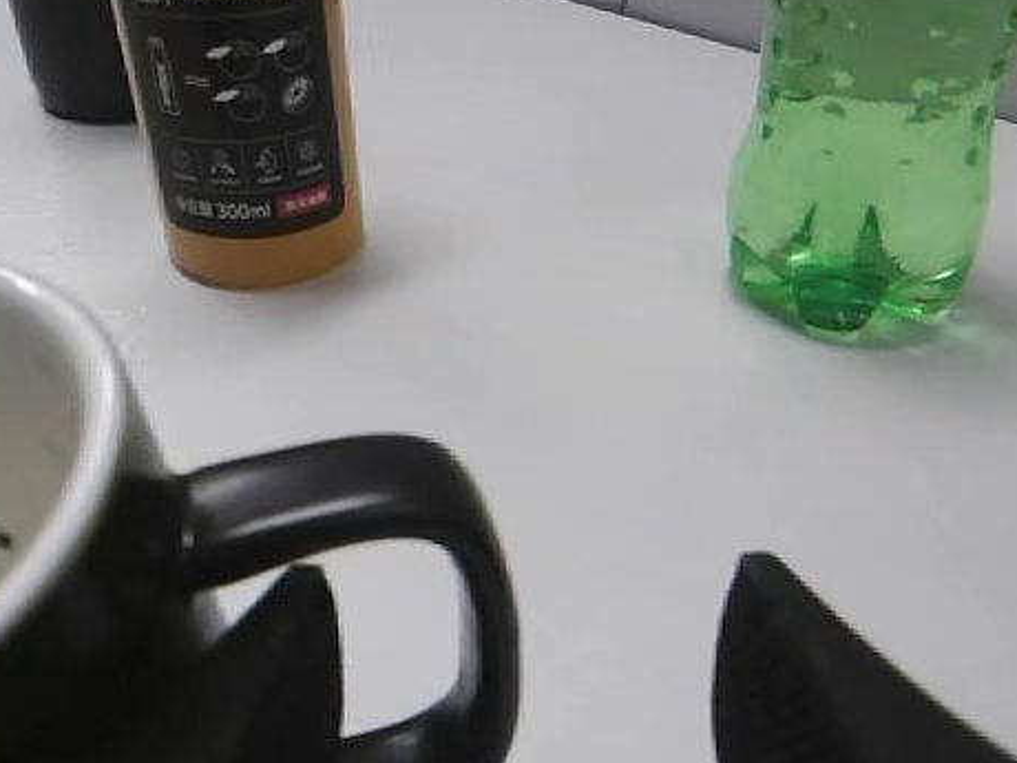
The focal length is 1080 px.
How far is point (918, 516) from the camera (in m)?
0.211
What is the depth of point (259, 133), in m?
0.259
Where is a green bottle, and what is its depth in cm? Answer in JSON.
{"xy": [858, 204], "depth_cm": 24.4}
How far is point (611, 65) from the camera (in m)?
0.407
